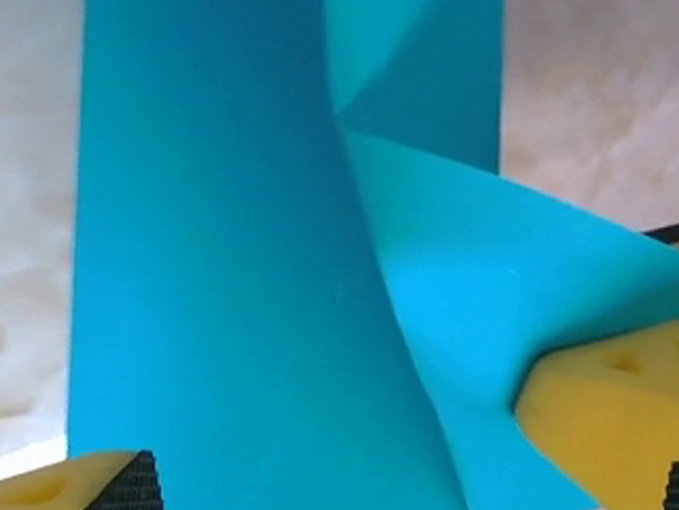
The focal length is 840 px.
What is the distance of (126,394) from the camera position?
19.0 centimetres

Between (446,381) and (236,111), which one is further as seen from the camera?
(236,111)

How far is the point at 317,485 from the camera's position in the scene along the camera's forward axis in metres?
0.239

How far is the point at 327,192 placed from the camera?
22.1 cm

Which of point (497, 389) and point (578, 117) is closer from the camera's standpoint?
point (497, 389)

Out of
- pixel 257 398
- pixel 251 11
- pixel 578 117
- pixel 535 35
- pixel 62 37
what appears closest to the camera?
pixel 62 37

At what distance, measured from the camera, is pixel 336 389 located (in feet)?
0.766

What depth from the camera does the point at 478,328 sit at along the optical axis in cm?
13.1

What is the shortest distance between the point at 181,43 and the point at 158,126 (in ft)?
0.062

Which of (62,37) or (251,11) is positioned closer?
(62,37)

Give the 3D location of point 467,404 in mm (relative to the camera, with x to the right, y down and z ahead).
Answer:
(22, 25, 141)

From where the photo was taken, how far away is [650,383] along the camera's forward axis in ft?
0.416

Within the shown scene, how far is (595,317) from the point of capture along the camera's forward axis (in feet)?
0.440

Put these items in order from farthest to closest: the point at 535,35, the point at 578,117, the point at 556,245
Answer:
the point at 578,117 → the point at 535,35 → the point at 556,245

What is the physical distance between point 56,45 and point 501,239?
0.096 metres

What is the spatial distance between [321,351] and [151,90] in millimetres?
85

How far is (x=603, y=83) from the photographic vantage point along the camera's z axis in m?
0.334

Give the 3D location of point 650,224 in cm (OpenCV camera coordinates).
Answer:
(15.2, -1.5, 39.7)

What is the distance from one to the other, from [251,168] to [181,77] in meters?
0.029

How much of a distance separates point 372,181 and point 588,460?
0.059m

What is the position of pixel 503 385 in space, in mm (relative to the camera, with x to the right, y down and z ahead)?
(28, 22, 140)

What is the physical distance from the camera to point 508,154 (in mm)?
290
